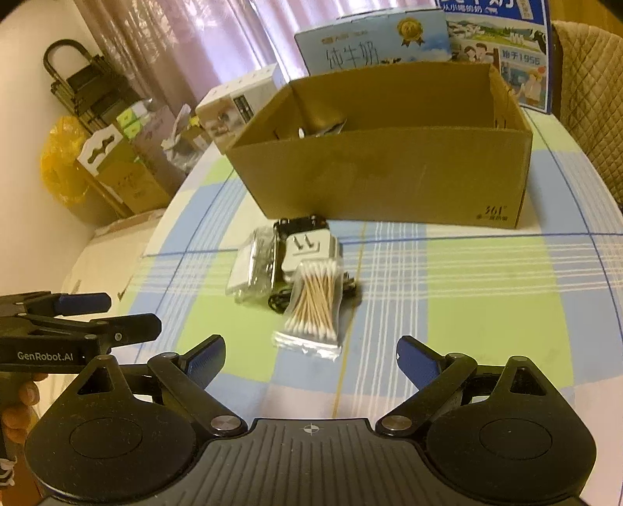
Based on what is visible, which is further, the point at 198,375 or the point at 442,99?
the point at 442,99

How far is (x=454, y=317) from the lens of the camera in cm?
24.4

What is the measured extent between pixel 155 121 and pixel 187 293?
111.3cm

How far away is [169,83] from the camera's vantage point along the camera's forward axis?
1317 mm

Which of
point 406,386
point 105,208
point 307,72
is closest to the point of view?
point 406,386

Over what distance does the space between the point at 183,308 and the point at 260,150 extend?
0.229 meters

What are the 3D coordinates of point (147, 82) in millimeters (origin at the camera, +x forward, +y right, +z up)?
(1319, -1016, 1161)

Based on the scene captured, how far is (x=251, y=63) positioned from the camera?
1.212 m

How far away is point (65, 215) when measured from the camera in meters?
1.170

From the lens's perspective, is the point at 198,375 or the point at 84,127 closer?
the point at 198,375

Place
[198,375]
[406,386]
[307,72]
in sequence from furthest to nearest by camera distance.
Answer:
[307,72], [406,386], [198,375]

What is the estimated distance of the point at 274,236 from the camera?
1.055 ft

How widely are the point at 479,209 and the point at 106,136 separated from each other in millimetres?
1639

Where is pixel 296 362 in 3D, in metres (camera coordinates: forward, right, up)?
(0.271, -0.015, -0.090)

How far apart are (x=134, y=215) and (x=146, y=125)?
1.437 feet

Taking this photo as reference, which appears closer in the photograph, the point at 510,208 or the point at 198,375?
the point at 198,375

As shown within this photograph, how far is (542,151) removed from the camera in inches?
12.32

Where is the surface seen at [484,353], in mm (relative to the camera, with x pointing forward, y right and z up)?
(213, 151, -73)

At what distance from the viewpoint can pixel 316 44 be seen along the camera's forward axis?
1.286 feet

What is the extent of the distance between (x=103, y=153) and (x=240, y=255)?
1360 millimetres

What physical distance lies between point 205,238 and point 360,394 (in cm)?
33.5

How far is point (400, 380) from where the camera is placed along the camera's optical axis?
8.98 inches

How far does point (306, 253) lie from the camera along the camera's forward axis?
315 millimetres
